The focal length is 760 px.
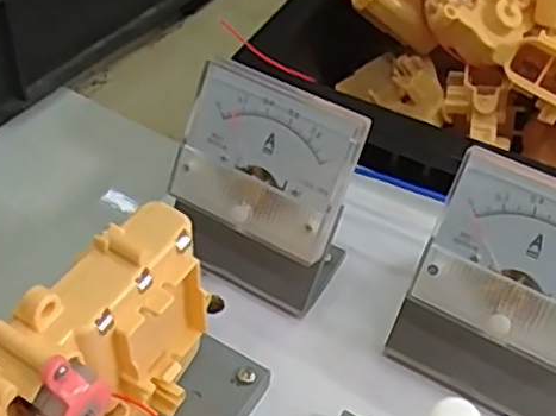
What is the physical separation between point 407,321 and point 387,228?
0.060 m

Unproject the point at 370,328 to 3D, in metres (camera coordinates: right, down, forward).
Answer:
(0.036, 0.046, 0.293)

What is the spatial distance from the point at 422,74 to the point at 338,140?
158 millimetres

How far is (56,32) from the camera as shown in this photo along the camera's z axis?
1.482 feet

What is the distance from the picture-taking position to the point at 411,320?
270 millimetres

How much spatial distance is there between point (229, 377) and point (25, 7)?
253 millimetres

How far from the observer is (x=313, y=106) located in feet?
0.866

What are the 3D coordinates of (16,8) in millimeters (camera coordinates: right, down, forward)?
(-140, -107, 402)

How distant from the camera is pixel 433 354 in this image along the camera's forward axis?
26.8 cm

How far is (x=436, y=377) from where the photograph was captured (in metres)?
0.269

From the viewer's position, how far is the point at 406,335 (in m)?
0.273

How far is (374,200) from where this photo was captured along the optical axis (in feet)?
1.086

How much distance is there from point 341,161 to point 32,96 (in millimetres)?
263

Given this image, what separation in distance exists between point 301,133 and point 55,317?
4.39 inches

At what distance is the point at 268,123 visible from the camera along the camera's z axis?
0.273m

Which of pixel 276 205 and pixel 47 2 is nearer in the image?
pixel 276 205

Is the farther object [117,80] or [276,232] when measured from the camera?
[117,80]

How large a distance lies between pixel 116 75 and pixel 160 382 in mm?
323

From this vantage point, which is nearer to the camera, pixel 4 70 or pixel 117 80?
pixel 4 70

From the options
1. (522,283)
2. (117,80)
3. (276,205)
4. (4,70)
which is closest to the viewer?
(522,283)

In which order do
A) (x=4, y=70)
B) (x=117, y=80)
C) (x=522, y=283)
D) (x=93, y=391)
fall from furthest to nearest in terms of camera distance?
(x=117, y=80)
(x=4, y=70)
(x=522, y=283)
(x=93, y=391)

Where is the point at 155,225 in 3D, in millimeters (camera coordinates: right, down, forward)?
(-35, 5, 216)

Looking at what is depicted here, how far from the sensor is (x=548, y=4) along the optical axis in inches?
14.98
